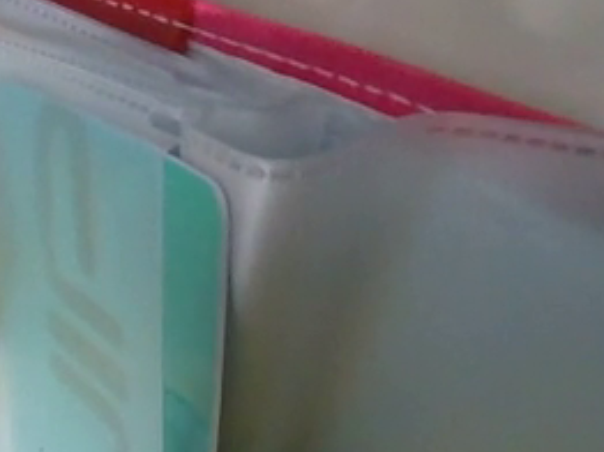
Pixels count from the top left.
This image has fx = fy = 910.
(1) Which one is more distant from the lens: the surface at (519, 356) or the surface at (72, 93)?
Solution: the surface at (72, 93)
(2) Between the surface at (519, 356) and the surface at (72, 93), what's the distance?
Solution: 5.7 cm
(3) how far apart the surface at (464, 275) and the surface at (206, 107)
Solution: 3.1 cm
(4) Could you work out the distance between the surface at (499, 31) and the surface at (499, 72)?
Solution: 0.3 cm
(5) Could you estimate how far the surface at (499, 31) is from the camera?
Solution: 7.4 cm
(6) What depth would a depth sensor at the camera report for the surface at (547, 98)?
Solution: 7.1 cm
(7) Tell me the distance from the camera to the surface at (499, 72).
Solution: 7.4 cm
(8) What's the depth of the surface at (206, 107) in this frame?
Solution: 8.9 cm
